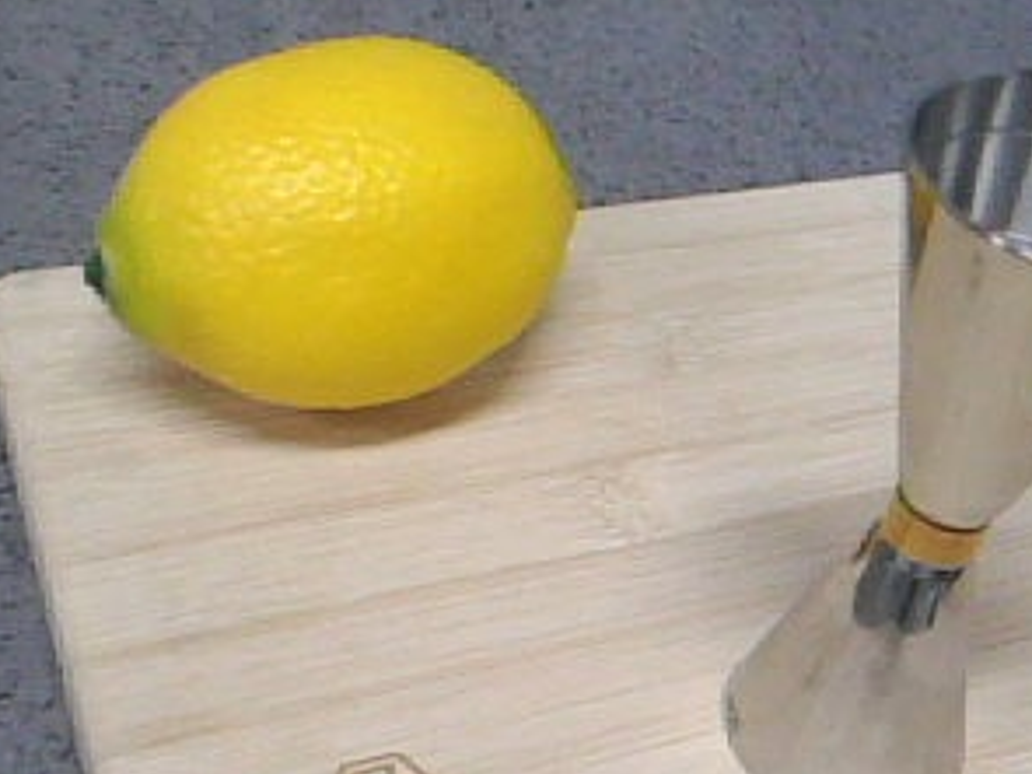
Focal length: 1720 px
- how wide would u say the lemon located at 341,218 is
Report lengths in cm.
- Around 7.4 cm, I'd say.
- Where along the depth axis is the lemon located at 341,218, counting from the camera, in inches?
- It's about 11.3 in away.
